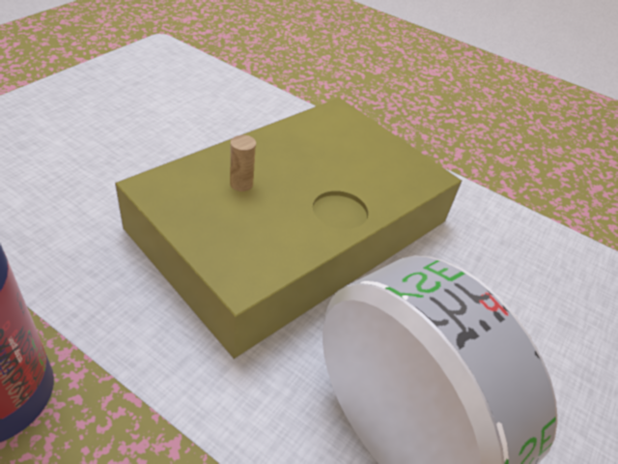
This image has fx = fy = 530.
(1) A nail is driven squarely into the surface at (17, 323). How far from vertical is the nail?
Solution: 90°
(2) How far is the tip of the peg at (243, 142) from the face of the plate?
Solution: 1 in
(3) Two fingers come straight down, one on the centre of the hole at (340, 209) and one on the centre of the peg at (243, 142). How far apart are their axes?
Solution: 2 in
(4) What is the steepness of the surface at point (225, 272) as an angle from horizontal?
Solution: 0°
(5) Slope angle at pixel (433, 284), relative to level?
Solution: 17°
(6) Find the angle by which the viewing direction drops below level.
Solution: 44°
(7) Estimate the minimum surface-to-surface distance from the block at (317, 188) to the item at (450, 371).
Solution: 1 in
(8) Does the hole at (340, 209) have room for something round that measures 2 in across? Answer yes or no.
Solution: No
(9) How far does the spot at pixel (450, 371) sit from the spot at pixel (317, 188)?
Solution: 6 in
